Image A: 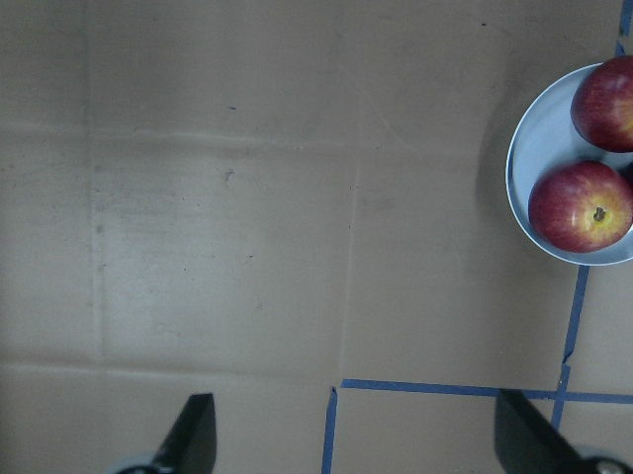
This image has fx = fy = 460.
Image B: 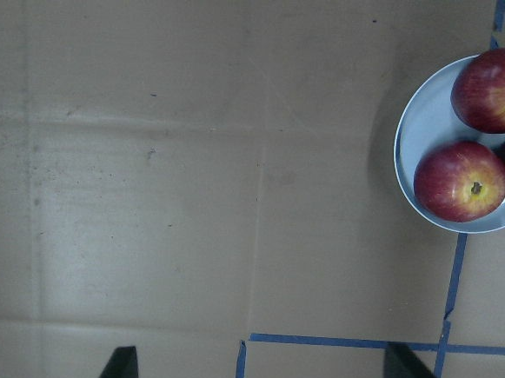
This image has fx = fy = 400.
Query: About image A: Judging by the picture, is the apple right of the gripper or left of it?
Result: right
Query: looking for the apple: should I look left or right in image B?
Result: right
